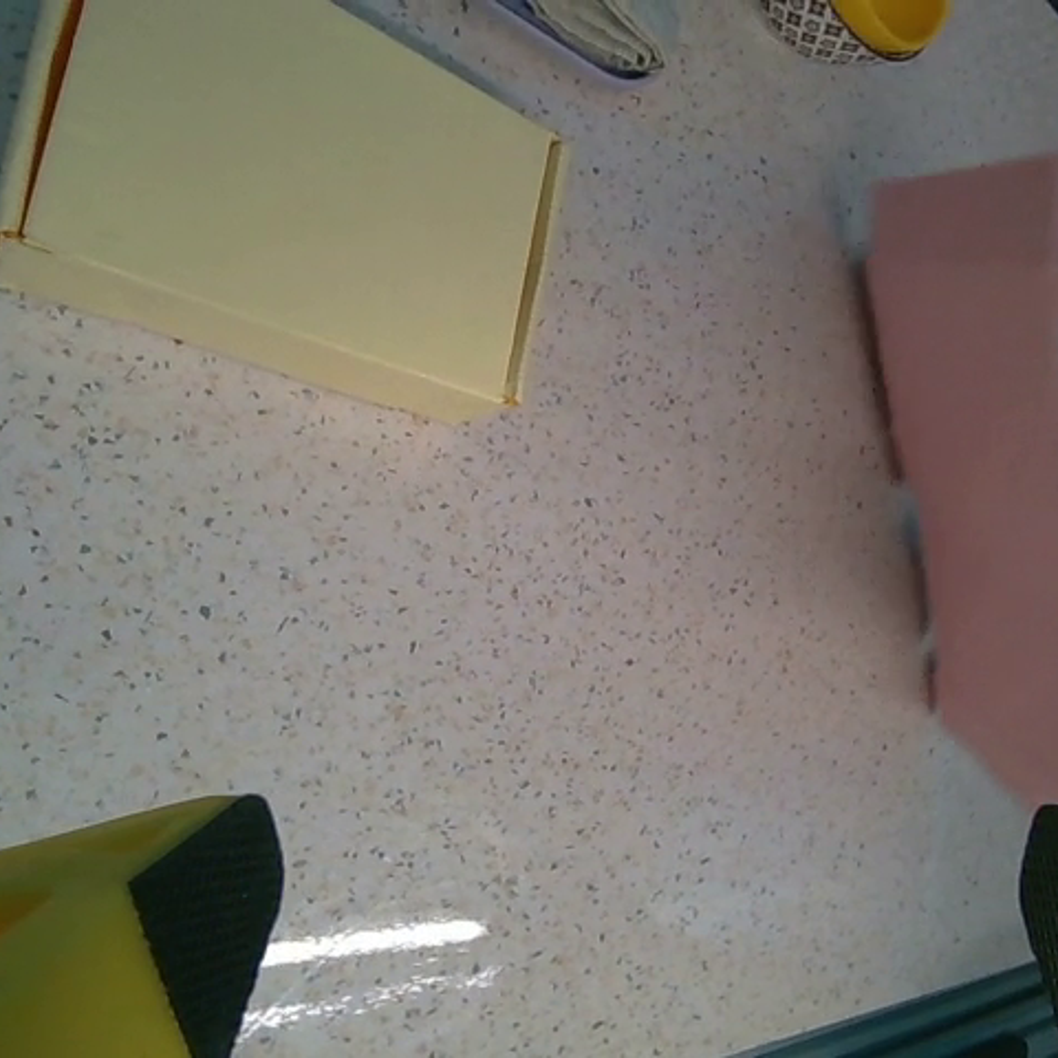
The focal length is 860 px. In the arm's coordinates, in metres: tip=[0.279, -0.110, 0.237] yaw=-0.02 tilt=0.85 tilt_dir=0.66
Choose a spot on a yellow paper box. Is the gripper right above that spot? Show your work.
Yellow paper box: pixel (243, 177)
Spot straight below the gripper: (171, 647)
Offset right in the picture ≈ 0.007 m
Offset up in the picture ≈ 0.135 m
Picture right, in the arm's axes = (cos(yaw), sin(yaw)) = (cos(-0.02), sin(-0.02)) = (1.000, -0.020)
Picture up, in the arm's axes = (-sin(yaw), cos(yaw)) = (0.020, 1.000)
Move = offset right * picture right + offset up * picture up = 0.007 * (1.000, -0.020) + 0.135 * (0.020, 1.000) = (0.010, 0.135) m
Target = tip + move = (0.279, -0.110) + (0.010, 0.135) = (0.289, 0.025) m
Length of the move = sqrt(0.010^2 + 0.135^2) = 0.135 m
Lined up (within 0.02 m)? 0.135 >= 0.02, so no
